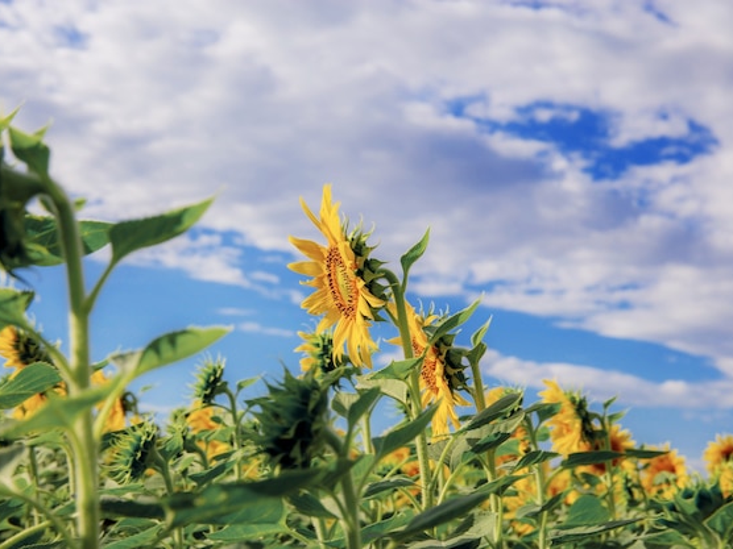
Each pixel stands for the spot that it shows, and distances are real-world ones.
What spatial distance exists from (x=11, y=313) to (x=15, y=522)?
3363 millimetres

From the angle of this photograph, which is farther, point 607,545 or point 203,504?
point 607,545

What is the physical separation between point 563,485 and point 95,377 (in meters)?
3.10

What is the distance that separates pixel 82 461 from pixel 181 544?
992 millimetres

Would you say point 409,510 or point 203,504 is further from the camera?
point 409,510

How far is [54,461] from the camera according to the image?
17.0 ft

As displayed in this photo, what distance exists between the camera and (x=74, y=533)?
7.90ft

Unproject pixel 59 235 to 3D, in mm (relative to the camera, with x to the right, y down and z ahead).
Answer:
(-385, -50, 1133)

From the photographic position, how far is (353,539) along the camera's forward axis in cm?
135

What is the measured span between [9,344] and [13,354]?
0.16 ft

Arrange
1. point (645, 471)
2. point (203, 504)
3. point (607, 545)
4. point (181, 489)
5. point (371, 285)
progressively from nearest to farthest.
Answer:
point (203, 504), point (371, 285), point (607, 545), point (181, 489), point (645, 471)

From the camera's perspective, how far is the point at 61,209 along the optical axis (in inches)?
44.5

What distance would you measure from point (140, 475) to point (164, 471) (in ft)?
0.25

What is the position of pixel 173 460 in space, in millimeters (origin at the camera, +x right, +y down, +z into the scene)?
(-587, 565, 2742)

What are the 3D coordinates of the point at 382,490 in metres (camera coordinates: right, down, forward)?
(0.03, 0.43, 1.78)

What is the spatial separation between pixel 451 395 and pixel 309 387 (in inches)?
58.9

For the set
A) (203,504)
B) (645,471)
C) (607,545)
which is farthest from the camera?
(645,471)

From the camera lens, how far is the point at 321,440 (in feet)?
4.09

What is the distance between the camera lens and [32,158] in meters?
1.12

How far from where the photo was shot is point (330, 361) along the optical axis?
3.25 metres

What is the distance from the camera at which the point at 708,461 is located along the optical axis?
595 cm

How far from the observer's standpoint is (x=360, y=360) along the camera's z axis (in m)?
2.77
